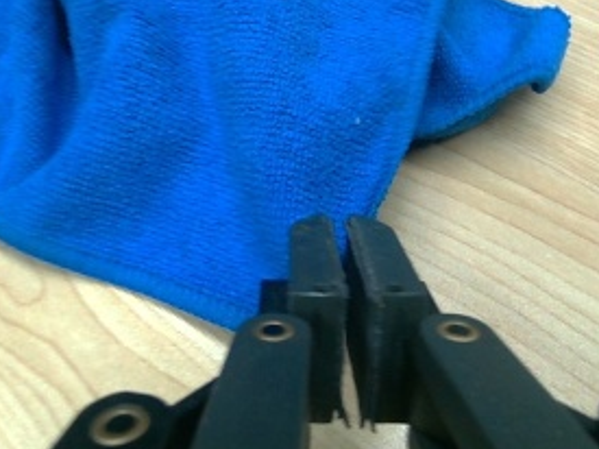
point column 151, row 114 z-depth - 13.6 cm.
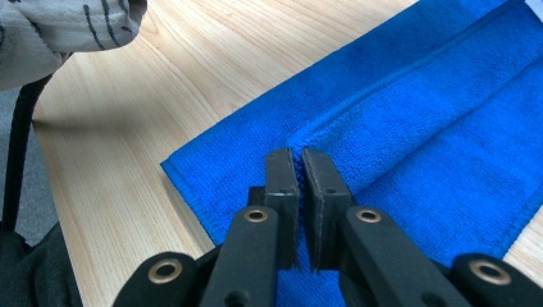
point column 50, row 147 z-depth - 20.2 cm.
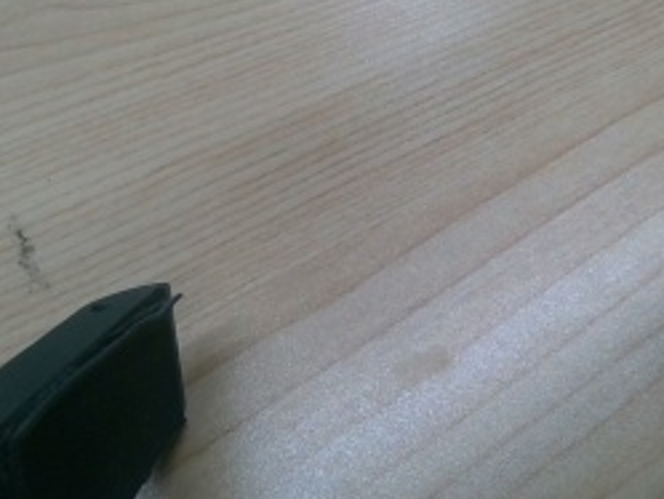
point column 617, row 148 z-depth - 11.5 cm.
